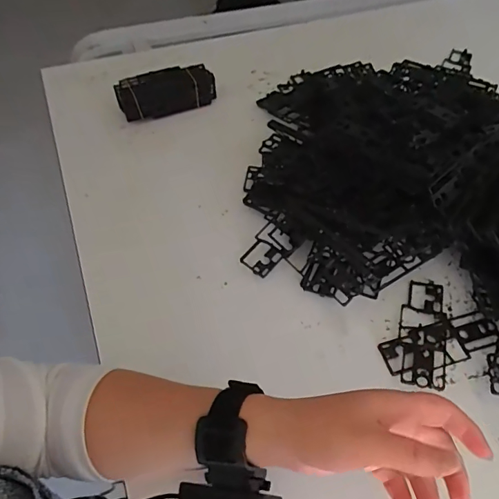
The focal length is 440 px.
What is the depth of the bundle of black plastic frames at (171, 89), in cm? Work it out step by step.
Edges: (117, 104), (215, 79)
Actual size ≈ 13.7 cm
Size in the image = √((215 - 117)² + (104 - 79)²) = 101 px
Depth = focal length · actual size / size in the image = 440 · 13.7 / 101 = 59.7 cm
